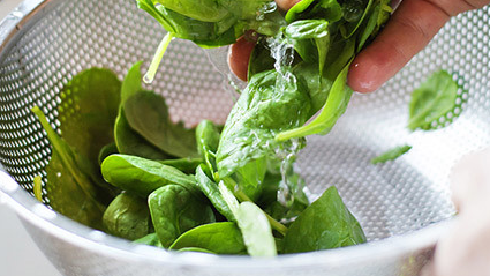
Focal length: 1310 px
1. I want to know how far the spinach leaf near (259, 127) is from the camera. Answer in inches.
21 inches
